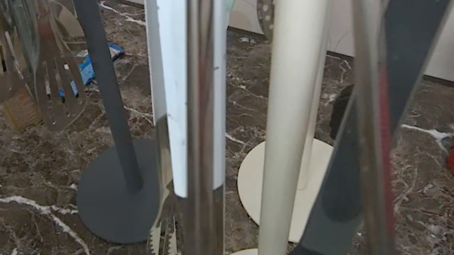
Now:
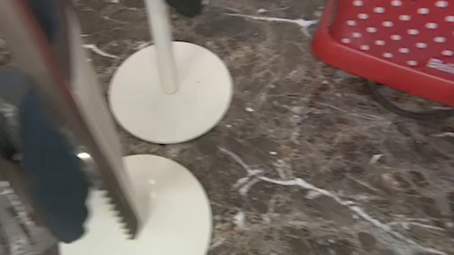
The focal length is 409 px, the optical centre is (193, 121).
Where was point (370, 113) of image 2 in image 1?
out of view
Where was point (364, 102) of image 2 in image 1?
out of view
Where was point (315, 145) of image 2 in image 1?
out of view
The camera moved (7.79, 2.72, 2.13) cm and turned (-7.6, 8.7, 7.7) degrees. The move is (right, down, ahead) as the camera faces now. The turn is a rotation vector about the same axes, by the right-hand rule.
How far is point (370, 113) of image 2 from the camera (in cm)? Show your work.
Same point in image 1: out of view, so can't triangulate
Depth ≈ 44.2 cm
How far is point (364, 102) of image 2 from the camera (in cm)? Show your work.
Same point in image 1: out of view, so can't triangulate
Depth ≈ 45.0 cm
